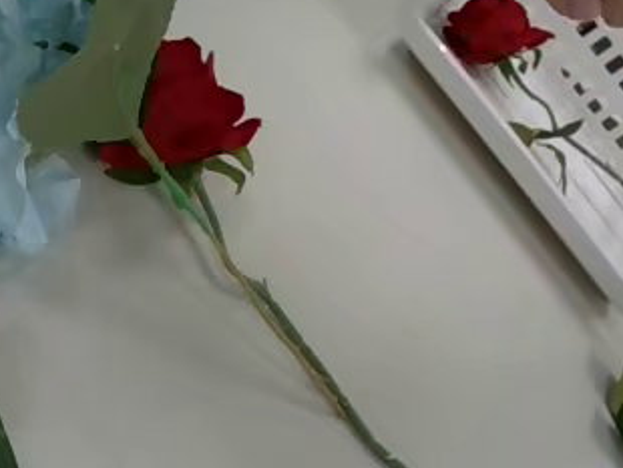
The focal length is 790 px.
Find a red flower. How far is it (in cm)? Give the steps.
Position in the image: (493, 25)
Endpoints: (469, 0), (512, 56)
Span in the image = √((512 − 469)² + (56 − 0)²) = 71 px
Physical span ≈ 6.4 cm
Distance from the camera = focal length × physical span ÷ span in the image = 790 × 6.4 ÷ 71 = 71.2 cm
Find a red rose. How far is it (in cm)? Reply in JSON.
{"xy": [183, 111], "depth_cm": 39.0}
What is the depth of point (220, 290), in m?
0.426
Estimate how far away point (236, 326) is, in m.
0.420
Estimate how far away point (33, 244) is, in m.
0.310
